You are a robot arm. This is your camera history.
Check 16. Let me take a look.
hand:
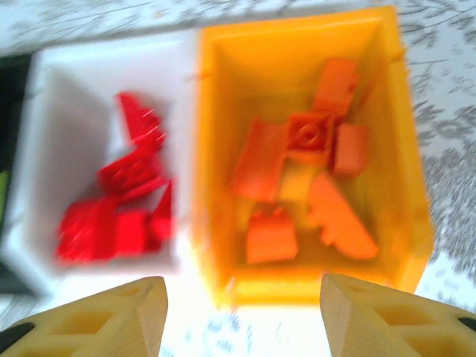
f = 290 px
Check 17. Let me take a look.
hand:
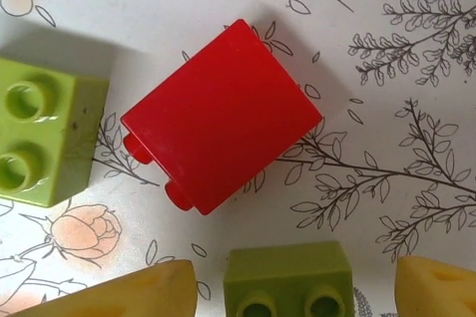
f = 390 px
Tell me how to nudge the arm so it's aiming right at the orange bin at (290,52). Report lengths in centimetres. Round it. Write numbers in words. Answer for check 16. Right by three centimetres and up by seven centimetres.
